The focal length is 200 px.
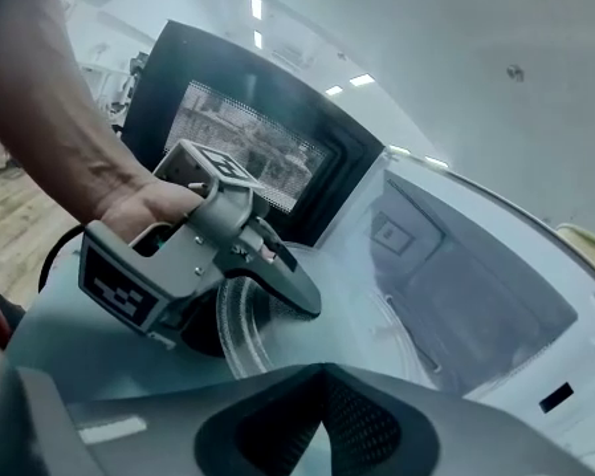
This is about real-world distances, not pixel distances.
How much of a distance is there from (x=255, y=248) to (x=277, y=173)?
0.198 metres

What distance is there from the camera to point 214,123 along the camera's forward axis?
0.262 metres

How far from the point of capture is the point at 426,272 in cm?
42.0

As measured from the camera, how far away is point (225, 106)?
249mm

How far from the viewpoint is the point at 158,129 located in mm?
274

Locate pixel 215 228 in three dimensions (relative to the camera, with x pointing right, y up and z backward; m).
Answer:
(-0.047, 0.006, -0.114)

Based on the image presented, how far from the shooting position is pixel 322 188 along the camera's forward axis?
31.7 cm

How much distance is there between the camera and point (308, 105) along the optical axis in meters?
0.252

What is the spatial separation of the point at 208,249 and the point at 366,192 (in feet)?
0.859

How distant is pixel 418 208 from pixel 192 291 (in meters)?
0.380

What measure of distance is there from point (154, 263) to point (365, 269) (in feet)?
1.238

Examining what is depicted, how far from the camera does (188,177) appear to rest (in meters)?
0.143

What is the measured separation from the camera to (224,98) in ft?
0.797

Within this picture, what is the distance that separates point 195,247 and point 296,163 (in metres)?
0.231

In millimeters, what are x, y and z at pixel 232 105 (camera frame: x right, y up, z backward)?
(-89, 178, -249)

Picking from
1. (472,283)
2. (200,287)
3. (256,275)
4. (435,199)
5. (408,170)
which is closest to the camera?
(200,287)

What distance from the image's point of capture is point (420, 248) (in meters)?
0.412

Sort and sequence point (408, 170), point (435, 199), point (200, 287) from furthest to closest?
point (408, 170) > point (435, 199) > point (200, 287)

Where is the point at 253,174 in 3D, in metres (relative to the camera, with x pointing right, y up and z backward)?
(-0.067, 0.097, -0.306)

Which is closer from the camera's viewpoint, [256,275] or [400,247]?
[256,275]

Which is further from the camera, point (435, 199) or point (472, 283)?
point (472, 283)

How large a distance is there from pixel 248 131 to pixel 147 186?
0.646ft

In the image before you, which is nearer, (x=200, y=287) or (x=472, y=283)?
(x=200, y=287)
